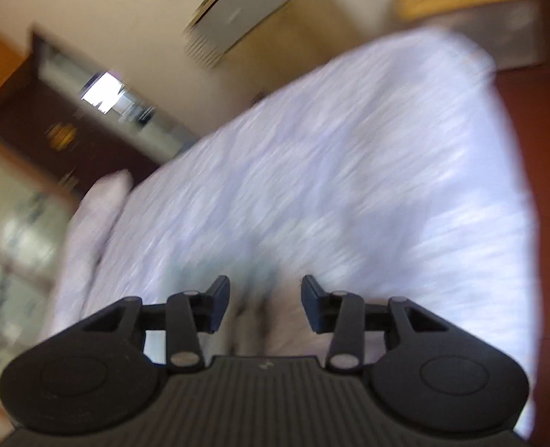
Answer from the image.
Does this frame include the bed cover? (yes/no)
yes

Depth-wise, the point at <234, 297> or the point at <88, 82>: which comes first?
the point at <234, 297>

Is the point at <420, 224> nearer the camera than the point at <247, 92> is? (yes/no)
yes

